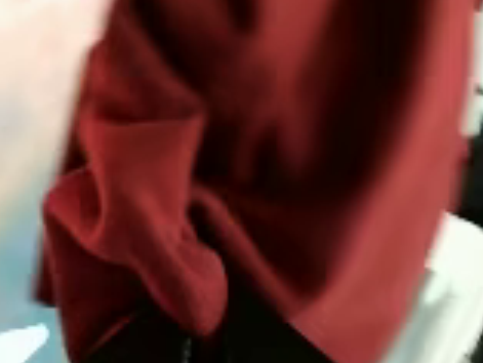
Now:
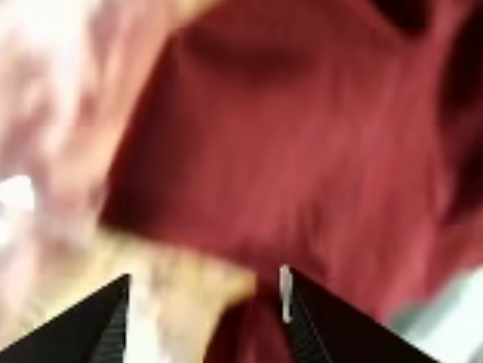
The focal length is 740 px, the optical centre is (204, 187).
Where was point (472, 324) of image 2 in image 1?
out of view
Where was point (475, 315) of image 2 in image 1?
out of view
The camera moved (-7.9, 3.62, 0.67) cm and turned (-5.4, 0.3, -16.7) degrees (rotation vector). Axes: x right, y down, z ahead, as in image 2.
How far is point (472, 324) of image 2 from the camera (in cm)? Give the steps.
In image 1: out of view, so can't triangulate
Depth by eye ≈ 60.0 cm
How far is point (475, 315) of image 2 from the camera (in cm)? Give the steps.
In image 1: out of view, so can't triangulate
Depth by eye ≈ 60.5 cm
